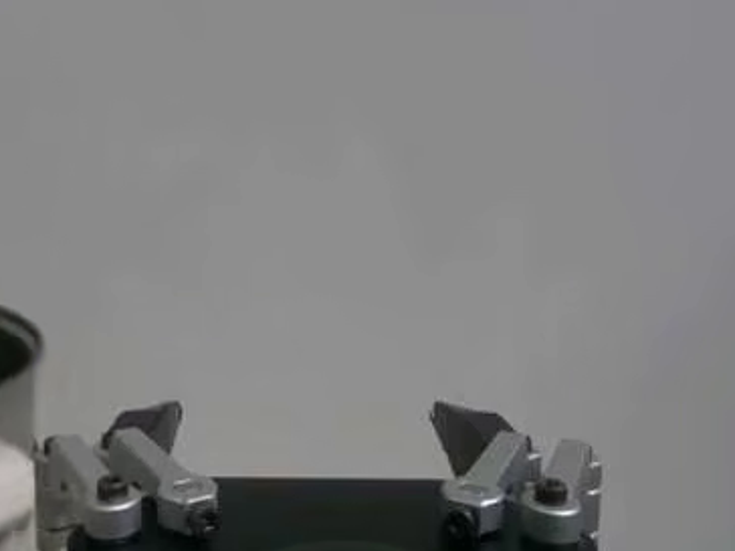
- more remote of pixel (491, 539) and pixel (318, 299): pixel (318, 299)
- pixel (275, 198) depth from viewpoint: 55.2 cm
- front-most of pixel (112, 517), pixel (441, 338): pixel (112, 517)
- viewer distance to pixel (449, 281): 50.7 cm
- camera depth of pixel (293, 124): 54.4 cm
- Distance (pixel (275, 198), pixel (112, 517)): 43.2 cm
